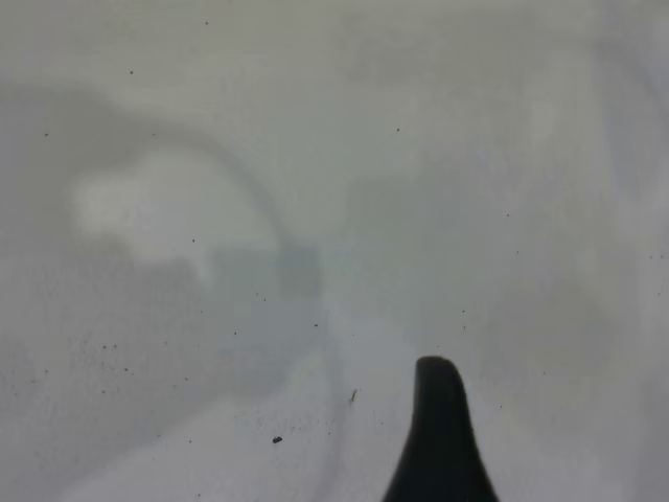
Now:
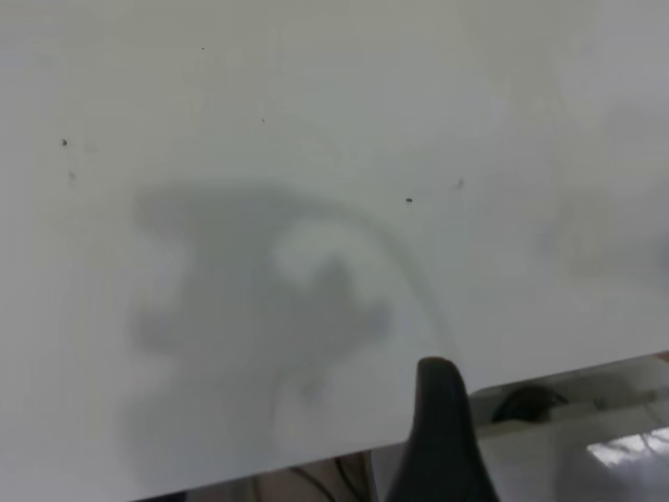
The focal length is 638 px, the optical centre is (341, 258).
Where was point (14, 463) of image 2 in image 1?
out of view
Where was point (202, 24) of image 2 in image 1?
out of view
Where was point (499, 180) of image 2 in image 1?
[405, 371]
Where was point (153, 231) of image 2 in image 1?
out of view
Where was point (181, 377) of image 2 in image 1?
out of view
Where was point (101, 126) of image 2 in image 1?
out of view
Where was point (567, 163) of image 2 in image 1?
[489, 331]
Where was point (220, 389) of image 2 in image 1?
out of view
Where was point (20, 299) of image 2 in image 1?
out of view
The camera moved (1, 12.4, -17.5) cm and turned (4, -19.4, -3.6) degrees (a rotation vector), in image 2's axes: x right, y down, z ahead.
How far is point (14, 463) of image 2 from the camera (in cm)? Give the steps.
Same point in image 1: out of view, so can't triangulate
Depth ≈ 40.3 cm
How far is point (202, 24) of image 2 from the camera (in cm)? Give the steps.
Same point in image 1: out of view, so can't triangulate
Depth ≈ 39.4 cm
